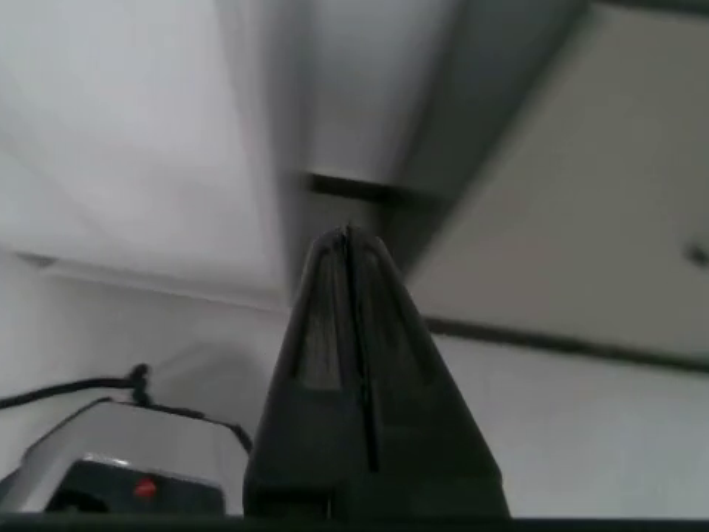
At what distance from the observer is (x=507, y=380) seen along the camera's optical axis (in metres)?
1.086

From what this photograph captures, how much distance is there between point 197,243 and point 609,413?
95.9cm

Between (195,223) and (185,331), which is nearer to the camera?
(195,223)

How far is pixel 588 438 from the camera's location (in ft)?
3.573

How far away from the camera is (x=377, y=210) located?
3.897 ft

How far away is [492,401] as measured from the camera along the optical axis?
1.065 meters

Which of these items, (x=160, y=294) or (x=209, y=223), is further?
(x=160, y=294)

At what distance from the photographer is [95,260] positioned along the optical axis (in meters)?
0.890

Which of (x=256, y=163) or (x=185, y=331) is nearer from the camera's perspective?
(x=256, y=163)

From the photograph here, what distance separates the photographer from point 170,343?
3.341 ft

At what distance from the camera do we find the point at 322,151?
1.038 meters

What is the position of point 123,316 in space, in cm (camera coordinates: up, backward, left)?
(-11.2, -101.7, 51.0)

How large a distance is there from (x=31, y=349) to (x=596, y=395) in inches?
48.77

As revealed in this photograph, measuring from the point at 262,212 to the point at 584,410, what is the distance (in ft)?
2.901

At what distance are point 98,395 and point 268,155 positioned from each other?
77.8cm

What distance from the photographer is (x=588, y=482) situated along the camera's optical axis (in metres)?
1.064

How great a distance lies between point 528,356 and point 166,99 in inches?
38.27

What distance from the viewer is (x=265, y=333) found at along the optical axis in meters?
1.039

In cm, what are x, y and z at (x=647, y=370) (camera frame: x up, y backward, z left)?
(-23.5, -114.4, -65.7)

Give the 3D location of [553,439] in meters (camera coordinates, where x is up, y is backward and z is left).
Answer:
(-0.373, -1.073, -0.423)

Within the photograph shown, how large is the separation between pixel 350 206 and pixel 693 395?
890mm
